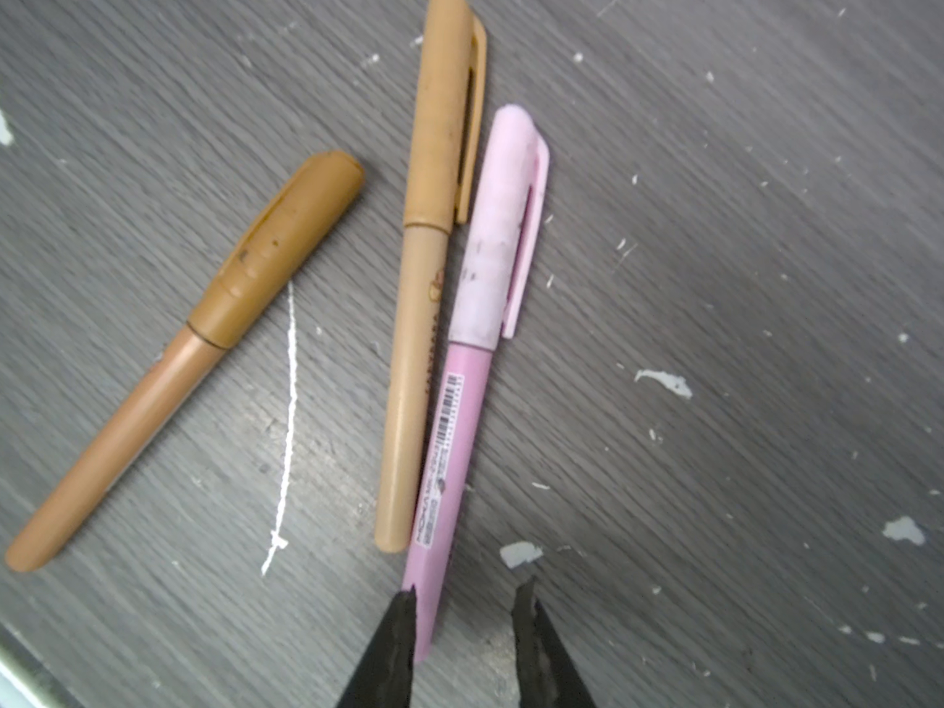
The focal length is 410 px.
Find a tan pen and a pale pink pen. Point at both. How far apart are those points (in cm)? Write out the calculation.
Tan pen: pixel (314, 199), depth ~ 10.8 cm
Pale pink pen: pixel (508, 207), depth ~ 10.6 cm
Gap across the image ~ 5.0 cm
Depth gap = 10.8 - 10.6 = 0.2 cm
Straight-line distance = sqrt(gap across the image**2 + depth gap**2) = sqrt(5.0**2 + 0.2**2) = 5.0 cm
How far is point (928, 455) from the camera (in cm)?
11.4
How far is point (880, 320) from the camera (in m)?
0.115
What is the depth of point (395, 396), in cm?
10.9
